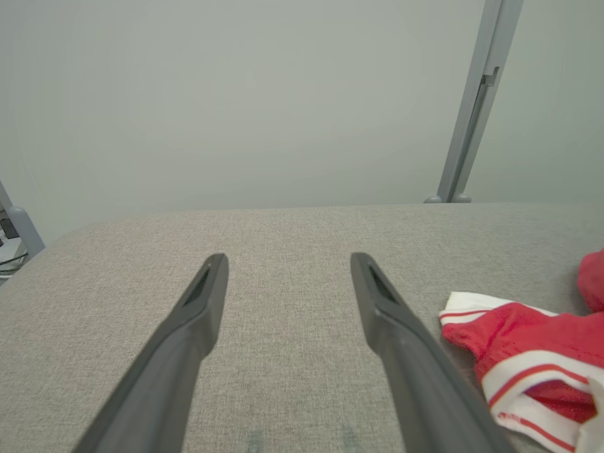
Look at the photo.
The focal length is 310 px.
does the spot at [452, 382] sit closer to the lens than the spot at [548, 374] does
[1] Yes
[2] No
[1]

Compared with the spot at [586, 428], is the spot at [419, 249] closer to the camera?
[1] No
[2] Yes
[1]

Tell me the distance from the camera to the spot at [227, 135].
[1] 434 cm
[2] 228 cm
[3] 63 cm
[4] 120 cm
[3]

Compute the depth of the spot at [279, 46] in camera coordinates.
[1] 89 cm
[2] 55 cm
[2]

